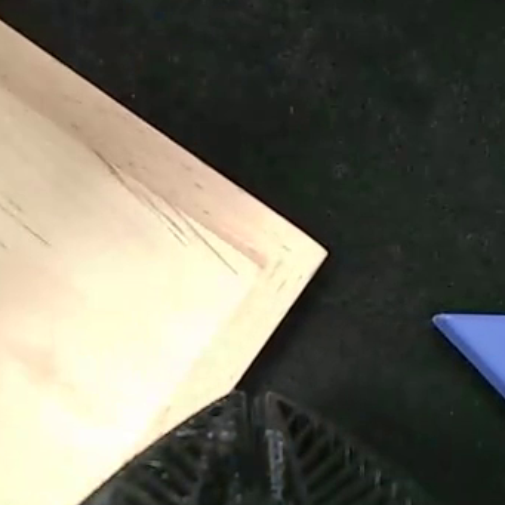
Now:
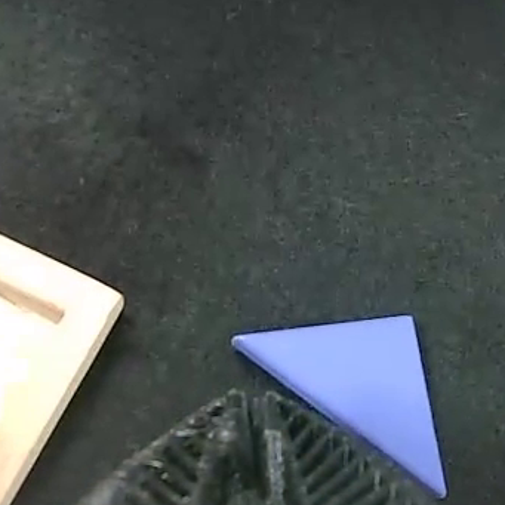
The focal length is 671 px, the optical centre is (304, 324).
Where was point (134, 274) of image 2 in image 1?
[338, 225]
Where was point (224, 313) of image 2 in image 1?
[428, 284]
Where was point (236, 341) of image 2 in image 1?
[437, 319]
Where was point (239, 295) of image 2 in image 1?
[446, 265]
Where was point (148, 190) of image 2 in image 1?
[363, 130]
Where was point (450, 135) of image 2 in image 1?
out of view
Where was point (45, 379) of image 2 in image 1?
[240, 333]
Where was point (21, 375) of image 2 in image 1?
[212, 322]
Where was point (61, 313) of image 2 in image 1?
[263, 261]
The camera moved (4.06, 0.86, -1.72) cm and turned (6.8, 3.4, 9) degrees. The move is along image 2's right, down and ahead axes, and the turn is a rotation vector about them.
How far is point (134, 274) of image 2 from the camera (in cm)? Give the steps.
In image 1: (338, 225)
Lens distortion: small
Without the rotation = (338, 225) rotated by (-6.8, -3.4, -9) degrees = (289, 304)
Shift in x = 289 − 134 = 155 px
Pixels from centre = 289 − 304 = -15 px
Depth = (focal length × move right − pixels from centre × move ahead) / shift = (671 × 4.06 − (-15) × (-1.72)) / 155 = (2724.26 − 25.8) / 155 = 2698.46 / 155 = 17.4 cm
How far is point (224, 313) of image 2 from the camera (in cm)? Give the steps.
In image 1: (428, 284)
Lens distortion: small
Without the rotation = (428, 284) rotated by (-6.8, -3.4, -9) degrees = (386, 348)
Shift in x = 386 − 224 = 162 px
Pixels from centre = 386 − 304 = 82 px
Depth = (focal length × move right − pixels from centre × move ahead) / shift = (671 × 4.06 − 82 × (-1.72)) / 162 = (2724.26 − (-141.04)) / 162 = 2865.3 / 162 = 17.7 cm
